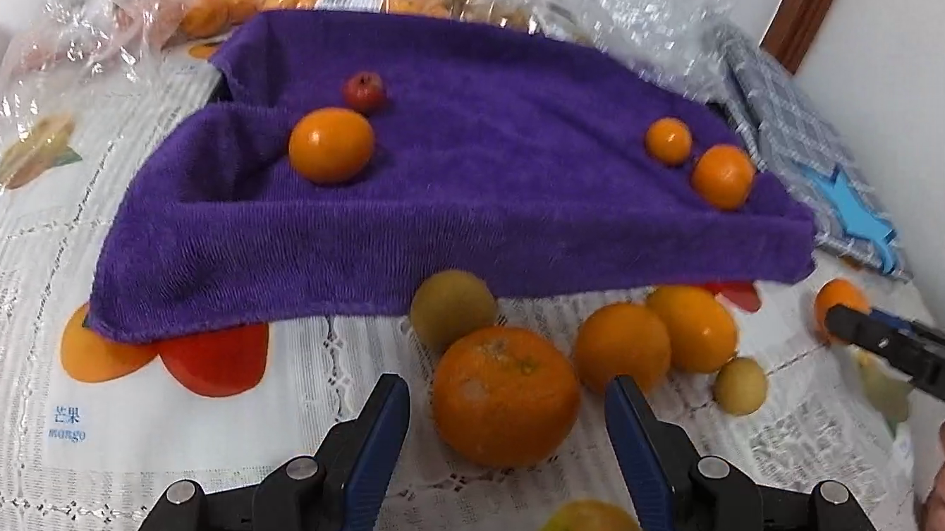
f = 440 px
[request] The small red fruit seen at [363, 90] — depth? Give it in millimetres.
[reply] Close to 200 mm.
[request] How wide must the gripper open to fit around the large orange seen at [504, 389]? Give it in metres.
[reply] About 0.040 m across.
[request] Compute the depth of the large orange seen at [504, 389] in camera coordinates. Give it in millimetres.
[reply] 106 mm, roughly.
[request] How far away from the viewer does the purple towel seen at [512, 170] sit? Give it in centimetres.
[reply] It's about 21.5 cm away.
